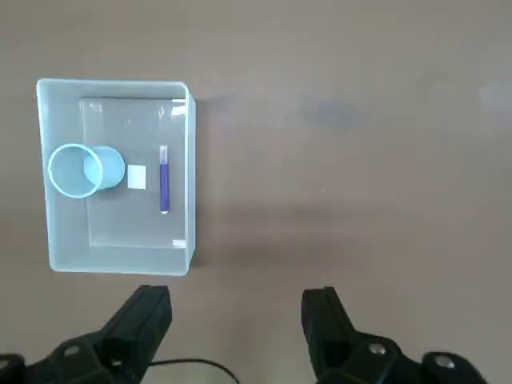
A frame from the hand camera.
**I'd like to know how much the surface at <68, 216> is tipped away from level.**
85 degrees

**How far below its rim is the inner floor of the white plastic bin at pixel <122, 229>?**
9.9 cm

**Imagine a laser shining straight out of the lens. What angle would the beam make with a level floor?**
82 degrees

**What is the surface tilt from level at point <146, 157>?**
0 degrees

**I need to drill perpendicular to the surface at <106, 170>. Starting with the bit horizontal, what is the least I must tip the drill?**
3 degrees

